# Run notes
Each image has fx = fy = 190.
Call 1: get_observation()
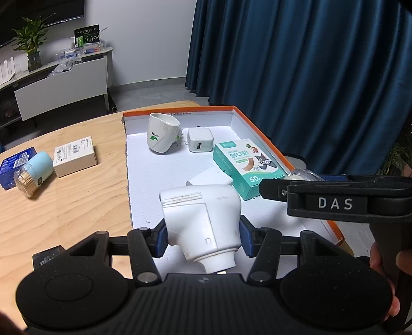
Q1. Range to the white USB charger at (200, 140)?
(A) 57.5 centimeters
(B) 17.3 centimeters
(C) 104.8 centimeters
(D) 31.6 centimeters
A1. (D) 31.6 centimeters

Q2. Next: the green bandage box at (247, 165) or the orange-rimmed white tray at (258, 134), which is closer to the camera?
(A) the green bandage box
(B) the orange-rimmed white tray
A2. (A) the green bandage box

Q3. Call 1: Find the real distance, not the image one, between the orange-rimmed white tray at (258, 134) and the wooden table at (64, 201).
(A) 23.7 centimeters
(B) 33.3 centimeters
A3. (B) 33.3 centimeters

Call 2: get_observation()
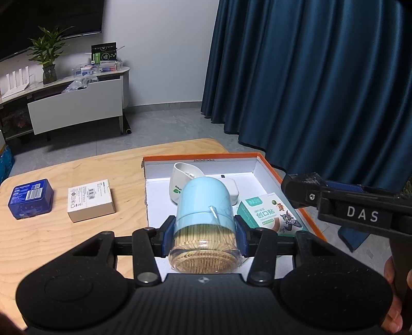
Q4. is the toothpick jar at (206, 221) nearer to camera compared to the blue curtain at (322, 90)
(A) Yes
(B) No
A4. (A) Yes

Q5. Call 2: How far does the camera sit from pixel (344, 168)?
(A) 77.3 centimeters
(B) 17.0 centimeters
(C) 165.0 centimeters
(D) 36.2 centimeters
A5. (A) 77.3 centimeters

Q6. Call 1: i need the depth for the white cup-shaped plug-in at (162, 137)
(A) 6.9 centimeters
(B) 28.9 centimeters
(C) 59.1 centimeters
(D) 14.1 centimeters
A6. (B) 28.9 centimeters

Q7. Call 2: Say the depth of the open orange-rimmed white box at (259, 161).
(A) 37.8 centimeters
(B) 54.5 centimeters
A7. (A) 37.8 centimeters

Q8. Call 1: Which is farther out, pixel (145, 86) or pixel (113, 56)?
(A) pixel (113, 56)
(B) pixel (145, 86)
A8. (B) pixel (145, 86)

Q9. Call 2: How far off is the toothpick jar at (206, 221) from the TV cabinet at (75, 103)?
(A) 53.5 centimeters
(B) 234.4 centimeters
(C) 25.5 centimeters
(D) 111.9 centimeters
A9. (D) 111.9 centimeters

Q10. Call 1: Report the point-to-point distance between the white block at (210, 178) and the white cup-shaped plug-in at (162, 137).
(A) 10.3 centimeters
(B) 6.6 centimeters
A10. (A) 10.3 centimeters

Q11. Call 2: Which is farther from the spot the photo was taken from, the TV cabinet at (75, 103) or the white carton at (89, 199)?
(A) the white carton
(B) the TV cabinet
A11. (B) the TV cabinet

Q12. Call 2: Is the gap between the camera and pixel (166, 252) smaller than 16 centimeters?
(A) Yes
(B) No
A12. (A) Yes

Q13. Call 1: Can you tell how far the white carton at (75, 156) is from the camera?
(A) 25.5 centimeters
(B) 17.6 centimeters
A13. (A) 25.5 centimeters

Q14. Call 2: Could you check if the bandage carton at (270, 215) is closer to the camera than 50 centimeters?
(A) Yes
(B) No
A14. (A) Yes

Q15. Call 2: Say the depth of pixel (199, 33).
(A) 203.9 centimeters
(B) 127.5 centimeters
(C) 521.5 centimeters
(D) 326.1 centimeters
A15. (B) 127.5 centimeters

